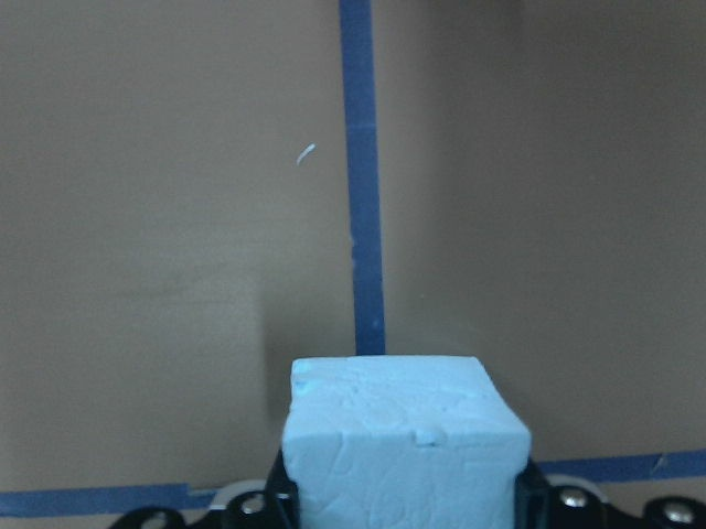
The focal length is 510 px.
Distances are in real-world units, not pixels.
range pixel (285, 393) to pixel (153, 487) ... 6 cm.
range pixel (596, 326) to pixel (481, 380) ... 6 cm.
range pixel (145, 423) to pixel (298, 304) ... 7 cm.
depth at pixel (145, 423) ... 17 cm.
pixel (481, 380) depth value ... 14 cm.
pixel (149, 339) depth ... 17 cm.
